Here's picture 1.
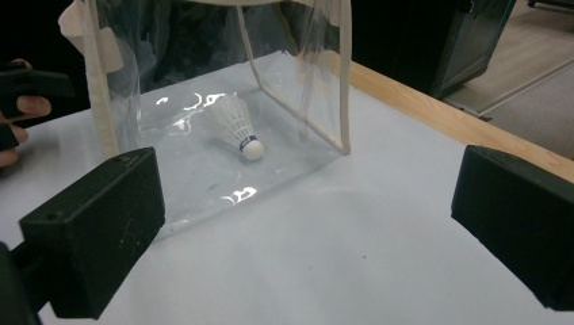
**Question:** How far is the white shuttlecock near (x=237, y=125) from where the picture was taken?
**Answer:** Roughly 34.9 cm

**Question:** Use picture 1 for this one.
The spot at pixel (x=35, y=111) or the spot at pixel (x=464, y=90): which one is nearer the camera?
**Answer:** The spot at pixel (x=35, y=111)

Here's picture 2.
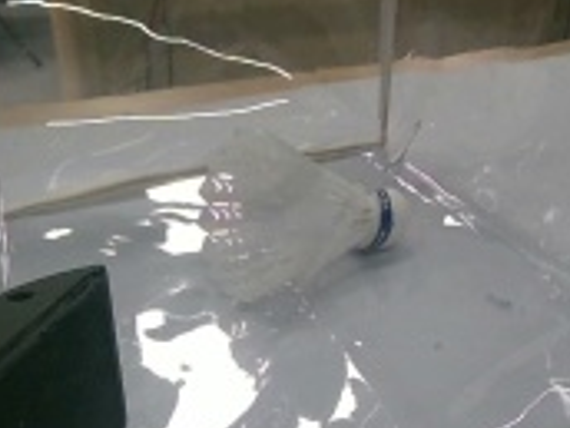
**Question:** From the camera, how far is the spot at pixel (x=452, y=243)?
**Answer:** Roughly 30.2 cm

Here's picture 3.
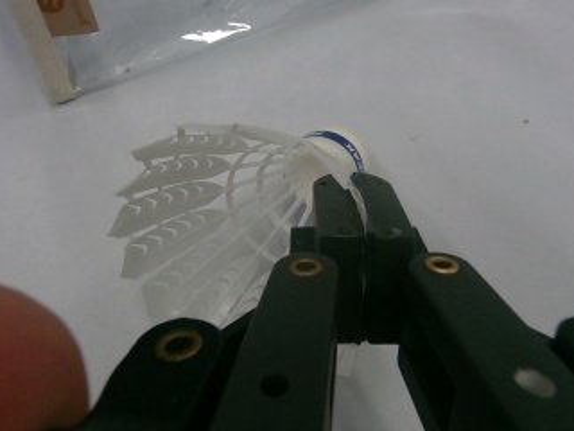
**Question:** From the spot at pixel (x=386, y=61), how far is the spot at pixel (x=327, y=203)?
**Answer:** Roughly 11.2 cm

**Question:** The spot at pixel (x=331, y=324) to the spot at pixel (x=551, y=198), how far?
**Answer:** Roughly 11.8 cm

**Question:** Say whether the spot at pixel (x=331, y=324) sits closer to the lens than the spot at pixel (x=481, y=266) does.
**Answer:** Yes

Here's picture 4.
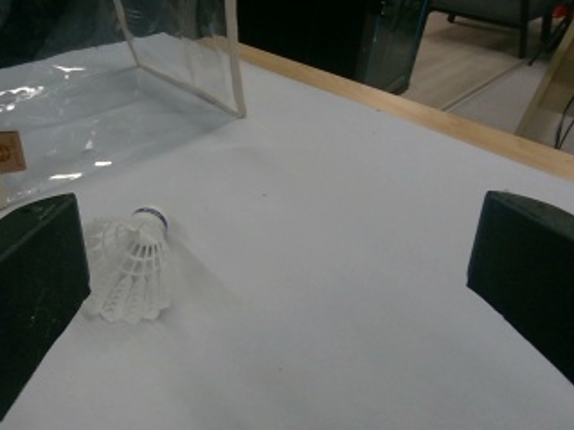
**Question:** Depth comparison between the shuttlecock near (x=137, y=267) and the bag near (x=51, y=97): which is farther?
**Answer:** The bag

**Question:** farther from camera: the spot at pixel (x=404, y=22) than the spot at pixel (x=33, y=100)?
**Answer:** Yes

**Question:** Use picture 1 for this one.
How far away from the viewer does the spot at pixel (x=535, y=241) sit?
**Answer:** Roughly 6.7 cm

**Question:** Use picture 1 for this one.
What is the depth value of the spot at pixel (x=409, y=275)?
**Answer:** Roughly 23.8 cm

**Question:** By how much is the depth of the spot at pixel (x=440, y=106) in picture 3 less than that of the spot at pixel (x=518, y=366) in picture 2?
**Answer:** 6.5 cm

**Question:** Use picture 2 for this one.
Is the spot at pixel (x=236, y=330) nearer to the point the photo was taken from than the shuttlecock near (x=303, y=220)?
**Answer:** Yes

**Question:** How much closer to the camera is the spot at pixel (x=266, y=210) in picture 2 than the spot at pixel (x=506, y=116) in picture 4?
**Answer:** 172.6 cm

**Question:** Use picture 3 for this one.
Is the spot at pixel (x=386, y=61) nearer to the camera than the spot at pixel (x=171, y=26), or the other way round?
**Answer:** The spot at pixel (x=386, y=61)

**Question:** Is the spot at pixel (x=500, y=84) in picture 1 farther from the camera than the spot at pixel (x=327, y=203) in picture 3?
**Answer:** Yes

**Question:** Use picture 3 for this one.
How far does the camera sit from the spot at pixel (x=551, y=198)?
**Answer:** Roughly 13.4 cm

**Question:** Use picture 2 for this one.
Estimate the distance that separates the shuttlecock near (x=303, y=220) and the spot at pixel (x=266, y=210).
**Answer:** Roughly 2.0 cm

